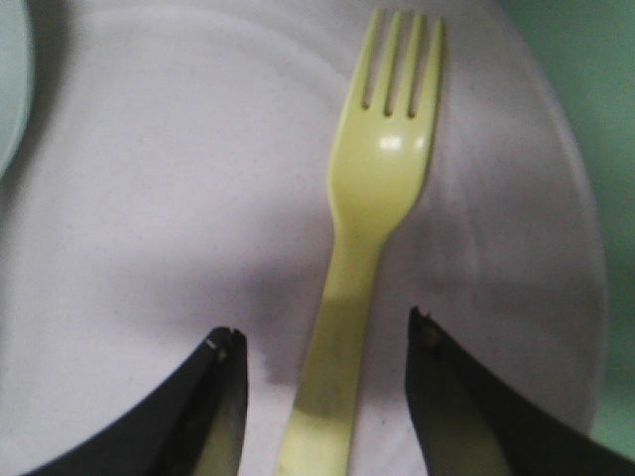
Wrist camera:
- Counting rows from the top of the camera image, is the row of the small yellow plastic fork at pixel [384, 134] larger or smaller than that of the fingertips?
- smaller
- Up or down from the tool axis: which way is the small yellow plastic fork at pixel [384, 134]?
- up
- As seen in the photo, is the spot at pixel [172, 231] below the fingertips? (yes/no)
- no
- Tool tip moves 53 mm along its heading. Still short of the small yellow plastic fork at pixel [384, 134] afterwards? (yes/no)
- no
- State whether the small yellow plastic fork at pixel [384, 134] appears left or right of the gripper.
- right
